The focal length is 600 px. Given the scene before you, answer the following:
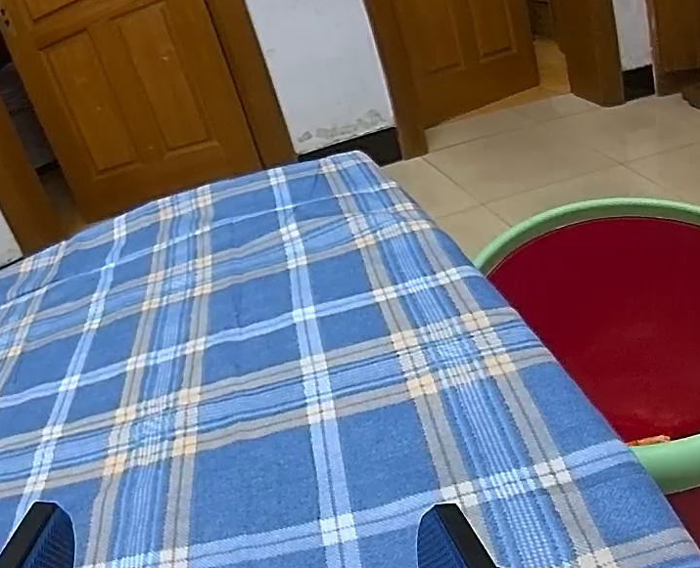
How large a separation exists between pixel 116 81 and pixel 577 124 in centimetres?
166.5

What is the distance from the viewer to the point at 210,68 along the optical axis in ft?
6.446

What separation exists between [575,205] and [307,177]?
0.231 m

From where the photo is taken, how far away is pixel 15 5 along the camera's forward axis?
1.826 meters

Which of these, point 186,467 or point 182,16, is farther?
point 182,16

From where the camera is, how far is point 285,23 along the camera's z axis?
1763 mm

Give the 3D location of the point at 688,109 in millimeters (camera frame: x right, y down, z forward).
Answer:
(1334, -700, 2028)

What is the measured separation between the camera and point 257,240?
17.31 inches

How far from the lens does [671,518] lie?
0.608 feet

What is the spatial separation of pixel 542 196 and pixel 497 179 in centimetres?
19.3

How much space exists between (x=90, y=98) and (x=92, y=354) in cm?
198.3

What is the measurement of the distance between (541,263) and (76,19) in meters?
2.041

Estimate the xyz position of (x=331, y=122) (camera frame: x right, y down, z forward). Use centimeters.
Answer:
(-5.0, -53.4, 195.9)

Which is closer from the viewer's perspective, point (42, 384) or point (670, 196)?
point (42, 384)

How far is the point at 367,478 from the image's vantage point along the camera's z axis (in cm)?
23.4

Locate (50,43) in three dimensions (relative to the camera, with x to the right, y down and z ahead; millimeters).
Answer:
(-1055, -925, 1913)

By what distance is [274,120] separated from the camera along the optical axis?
1908 mm

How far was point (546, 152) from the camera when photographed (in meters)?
1.892

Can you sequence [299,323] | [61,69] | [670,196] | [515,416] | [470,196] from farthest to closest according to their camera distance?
1. [61,69]
2. [470,196]
3. [670,196]
4. [299,323]
5. [515,416]

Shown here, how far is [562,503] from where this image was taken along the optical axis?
201mm

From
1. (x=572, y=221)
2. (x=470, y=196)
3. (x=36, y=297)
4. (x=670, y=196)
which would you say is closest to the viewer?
(x=572, y=221)

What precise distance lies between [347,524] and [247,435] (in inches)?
2.92

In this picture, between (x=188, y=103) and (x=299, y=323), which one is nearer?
(x=299, y=323)
